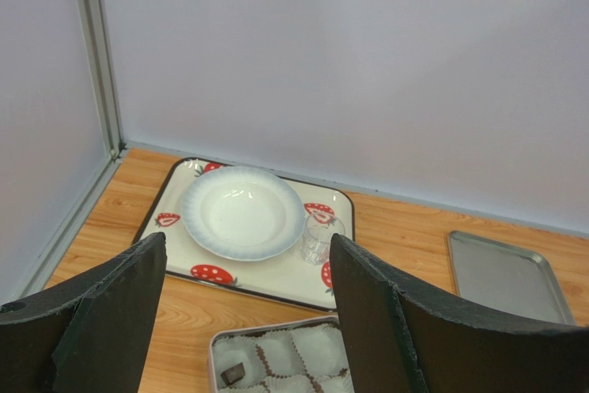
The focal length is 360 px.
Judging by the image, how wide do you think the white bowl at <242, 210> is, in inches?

approx. 8.2in

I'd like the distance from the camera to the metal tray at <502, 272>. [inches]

approx. 24.7in

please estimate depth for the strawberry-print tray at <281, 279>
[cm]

approx. 55.6cm

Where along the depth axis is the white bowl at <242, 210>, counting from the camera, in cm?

approx. 62.6cm

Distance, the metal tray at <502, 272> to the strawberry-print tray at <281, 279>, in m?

approx. 0.410m

